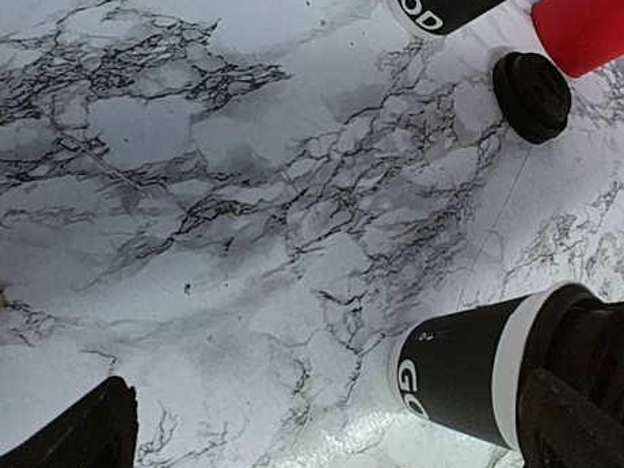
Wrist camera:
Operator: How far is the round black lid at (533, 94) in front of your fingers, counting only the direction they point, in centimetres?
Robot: That'd be 30.0 cm.
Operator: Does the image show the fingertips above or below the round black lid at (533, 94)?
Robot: In the image, the fingertips are below the round black lid at (533, 94).
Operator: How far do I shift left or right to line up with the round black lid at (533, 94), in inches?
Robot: 7.2 in right, roughly.
